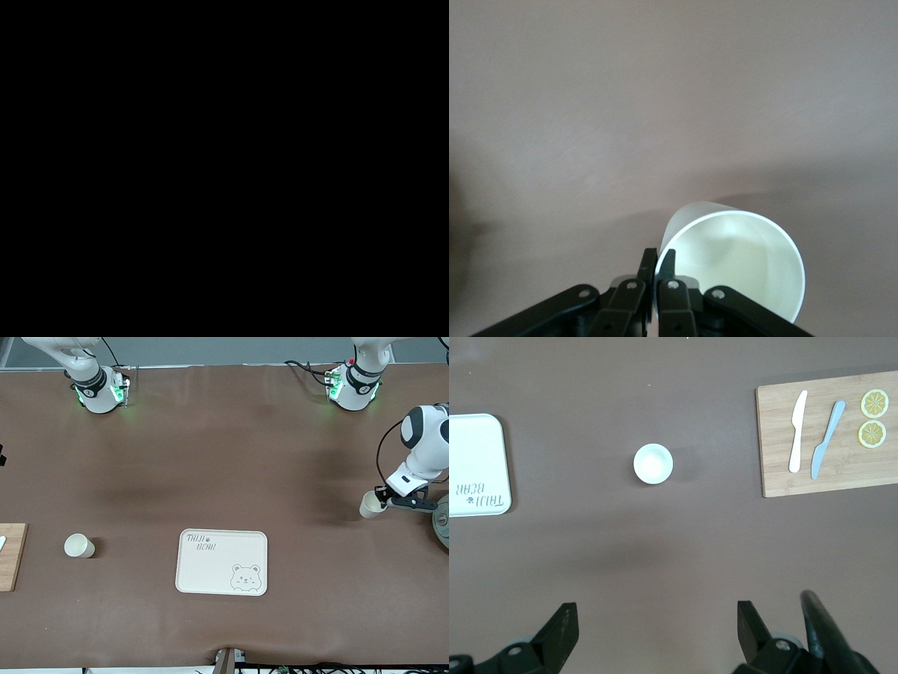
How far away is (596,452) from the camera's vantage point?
60.0cm

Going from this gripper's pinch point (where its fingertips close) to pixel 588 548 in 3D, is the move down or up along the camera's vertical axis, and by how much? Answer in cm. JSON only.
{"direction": "down", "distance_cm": 3.6}

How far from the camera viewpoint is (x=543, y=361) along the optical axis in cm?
57.4

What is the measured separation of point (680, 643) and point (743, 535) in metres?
0.30

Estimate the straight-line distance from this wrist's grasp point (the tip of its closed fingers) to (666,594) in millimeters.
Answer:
501

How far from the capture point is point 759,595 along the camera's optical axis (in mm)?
644

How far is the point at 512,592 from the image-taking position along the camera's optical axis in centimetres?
64.0

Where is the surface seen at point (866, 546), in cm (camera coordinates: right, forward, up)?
(44.8, 63.0, -9.4)

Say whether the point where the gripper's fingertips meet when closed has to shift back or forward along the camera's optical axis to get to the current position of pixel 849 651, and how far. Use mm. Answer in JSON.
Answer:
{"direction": "back", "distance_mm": 69}

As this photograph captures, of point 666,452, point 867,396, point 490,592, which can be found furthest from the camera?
point 490,592

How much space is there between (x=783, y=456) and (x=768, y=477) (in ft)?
0.18

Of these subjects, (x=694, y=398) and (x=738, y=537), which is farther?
(x=738, y=537)

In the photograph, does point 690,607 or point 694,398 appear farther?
point 690,607

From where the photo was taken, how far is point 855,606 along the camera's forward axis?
65.0cm

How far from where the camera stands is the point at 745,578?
25.14 inches

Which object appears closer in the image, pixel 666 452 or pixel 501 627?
pixel 666 452

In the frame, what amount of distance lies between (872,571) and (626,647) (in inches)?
24.34

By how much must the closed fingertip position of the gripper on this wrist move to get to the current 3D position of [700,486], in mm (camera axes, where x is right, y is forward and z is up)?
(68, 447, 106)

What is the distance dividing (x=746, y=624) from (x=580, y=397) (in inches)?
23.31

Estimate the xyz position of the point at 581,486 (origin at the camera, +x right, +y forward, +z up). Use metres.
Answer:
(-0.211, 0.609, 0.046)

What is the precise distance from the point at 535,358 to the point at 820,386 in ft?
2.01

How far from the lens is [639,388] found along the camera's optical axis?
0.58 meters

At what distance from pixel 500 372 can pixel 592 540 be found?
1.352 ft

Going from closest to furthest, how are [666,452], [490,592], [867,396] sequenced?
[666,452], [867,396], [490,592]

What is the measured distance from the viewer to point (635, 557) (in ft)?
2.07

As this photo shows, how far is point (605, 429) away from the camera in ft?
1.95

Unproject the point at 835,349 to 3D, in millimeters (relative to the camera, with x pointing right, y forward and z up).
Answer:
(343, 574, 334)
